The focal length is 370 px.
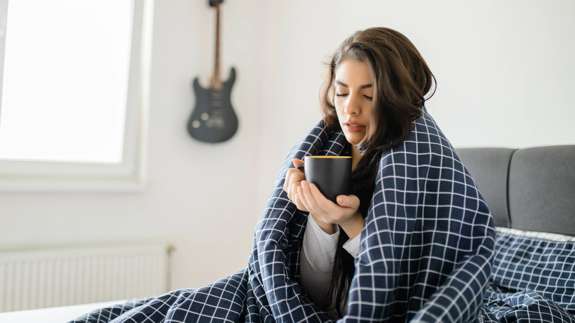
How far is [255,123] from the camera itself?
8.04ft

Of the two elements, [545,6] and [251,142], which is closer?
[545,6]

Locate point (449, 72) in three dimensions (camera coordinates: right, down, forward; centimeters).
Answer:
(62, -34, 140)

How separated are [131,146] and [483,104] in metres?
1.78

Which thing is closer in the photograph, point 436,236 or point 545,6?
point 436,236

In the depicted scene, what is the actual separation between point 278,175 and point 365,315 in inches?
19.7

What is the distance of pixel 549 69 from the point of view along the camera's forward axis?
3.71 feet

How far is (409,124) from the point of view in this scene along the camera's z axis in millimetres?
771

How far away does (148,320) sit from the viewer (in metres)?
0.79

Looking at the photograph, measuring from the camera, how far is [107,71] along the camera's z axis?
205 centimetres

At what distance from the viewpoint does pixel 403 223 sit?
2.23 feet

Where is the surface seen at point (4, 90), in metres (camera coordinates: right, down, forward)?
(-1.39, -0.35, 1.80)

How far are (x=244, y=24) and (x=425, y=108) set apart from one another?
180 centimetres

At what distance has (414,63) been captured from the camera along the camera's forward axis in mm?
821

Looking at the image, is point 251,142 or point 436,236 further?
point 251,142

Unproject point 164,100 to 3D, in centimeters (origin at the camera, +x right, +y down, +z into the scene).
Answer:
(-71, -35, 211)

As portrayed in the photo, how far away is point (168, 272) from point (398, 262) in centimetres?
176

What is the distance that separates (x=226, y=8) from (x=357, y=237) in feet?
6.53

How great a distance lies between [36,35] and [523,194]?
88.1 inches

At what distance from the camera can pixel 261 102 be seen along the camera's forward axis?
96.4 inches

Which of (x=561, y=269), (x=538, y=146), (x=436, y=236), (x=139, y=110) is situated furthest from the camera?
(x=139, y=110)

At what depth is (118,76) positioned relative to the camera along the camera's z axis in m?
2.08

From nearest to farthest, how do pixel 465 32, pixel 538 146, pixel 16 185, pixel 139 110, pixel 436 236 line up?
pixel 436 236 < pixel 538 146 < pixel 465 32 < pixel 16 185 < pixel 139 110
